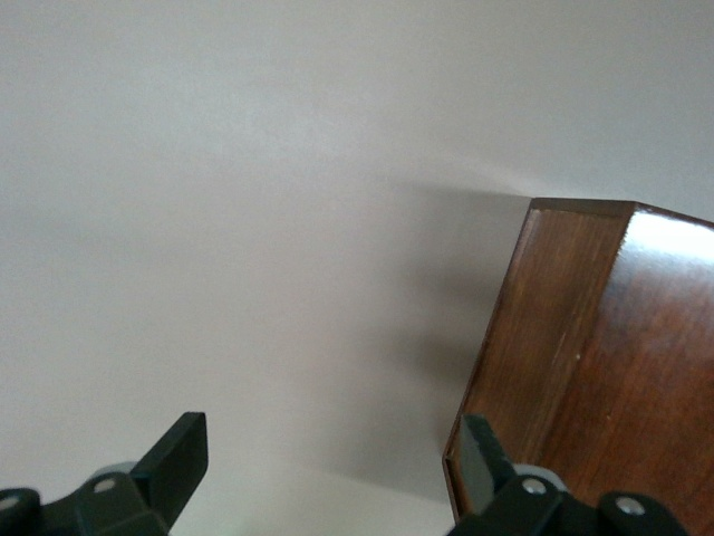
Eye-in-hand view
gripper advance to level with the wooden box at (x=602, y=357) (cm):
14.2
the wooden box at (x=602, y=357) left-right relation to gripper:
right
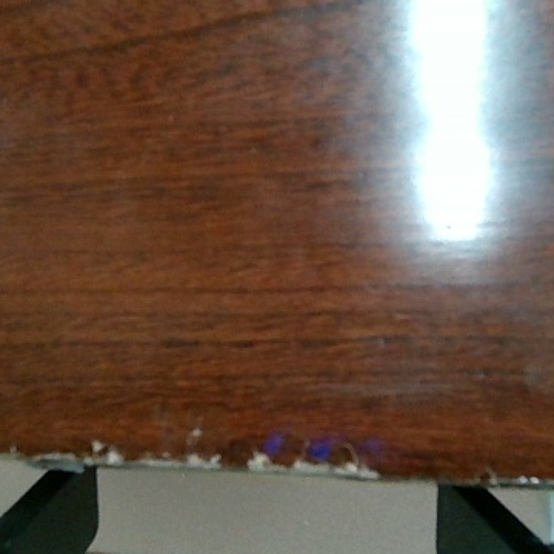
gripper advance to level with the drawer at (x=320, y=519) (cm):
11.7
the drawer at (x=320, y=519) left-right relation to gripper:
right
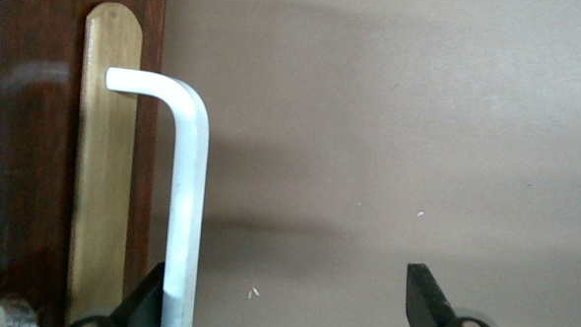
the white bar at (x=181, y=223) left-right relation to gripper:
left
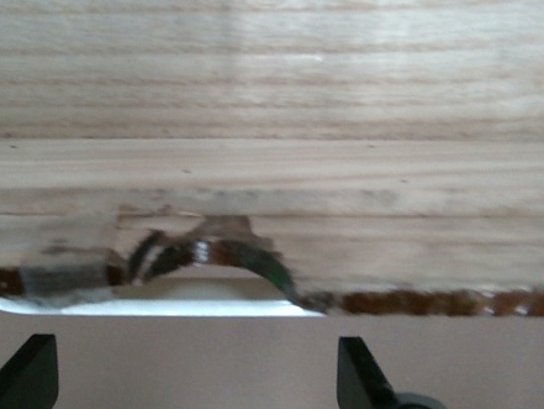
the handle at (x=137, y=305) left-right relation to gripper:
left
